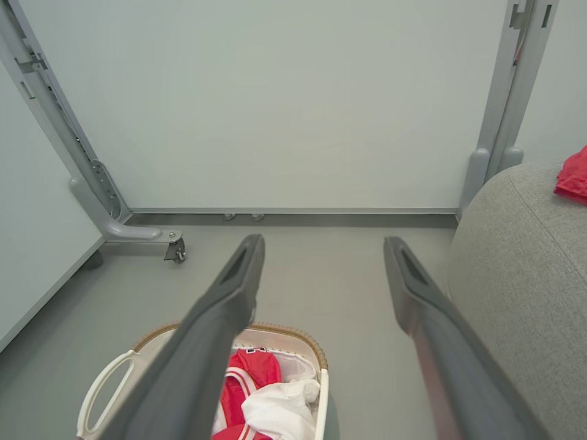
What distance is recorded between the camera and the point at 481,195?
429mm

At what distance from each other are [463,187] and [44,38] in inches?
40.62

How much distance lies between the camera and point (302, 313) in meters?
0.66

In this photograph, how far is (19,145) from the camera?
66.4cm

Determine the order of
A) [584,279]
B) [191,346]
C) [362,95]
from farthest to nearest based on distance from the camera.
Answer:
[362,95] → [584,279] → [191,346]

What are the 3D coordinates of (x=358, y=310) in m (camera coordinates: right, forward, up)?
(0.144, 0.642, -0.197)

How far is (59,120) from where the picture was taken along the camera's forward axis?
0.79 meters

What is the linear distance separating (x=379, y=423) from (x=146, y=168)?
0.84 meters

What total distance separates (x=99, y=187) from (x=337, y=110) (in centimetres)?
71.9

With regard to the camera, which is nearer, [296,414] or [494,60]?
[296,414]

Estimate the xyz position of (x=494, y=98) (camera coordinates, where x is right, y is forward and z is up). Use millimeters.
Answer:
(411, 597, 249)

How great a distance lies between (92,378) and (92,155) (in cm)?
60.0

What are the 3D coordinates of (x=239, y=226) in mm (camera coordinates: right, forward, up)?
(-165, 965, -20)

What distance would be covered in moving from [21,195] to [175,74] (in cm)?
42.1

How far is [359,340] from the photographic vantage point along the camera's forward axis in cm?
58.2

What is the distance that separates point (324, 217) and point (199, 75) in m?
0.49

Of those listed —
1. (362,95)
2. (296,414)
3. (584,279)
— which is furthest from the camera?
(362,95)

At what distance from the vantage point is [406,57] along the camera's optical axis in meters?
0.59

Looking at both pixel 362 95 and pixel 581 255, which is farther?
pixel 362 95

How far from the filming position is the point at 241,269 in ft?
0.30

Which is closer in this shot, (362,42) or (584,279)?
(584,279)

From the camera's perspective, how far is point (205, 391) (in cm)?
6.6

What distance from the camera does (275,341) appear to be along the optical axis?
466 mm
